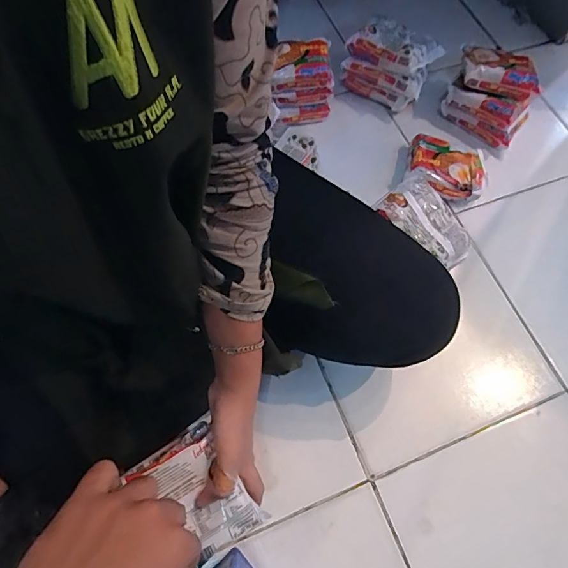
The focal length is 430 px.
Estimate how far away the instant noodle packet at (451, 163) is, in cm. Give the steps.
Opposite edges: (409, 153), (483, 183)
Actual size ≈ 13.3 cm
Size in the image = √((483 − 409)² + (183 − 153)²) = 80 px
Depth = focal length × actual size / size in the image = 430 × 13.3 / 80 = 71.5 cm
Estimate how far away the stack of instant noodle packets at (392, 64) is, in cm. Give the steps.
Opposite edges: (346, 41), (425, 80)
Actual size ≈ 15.7 cm
Size in the image = √((425 − 346)² + (80 − 41)²) = 88 px
Depth = focal length × actual size / size in the image = 430 × 15.7 / 88 = 76.7 cm
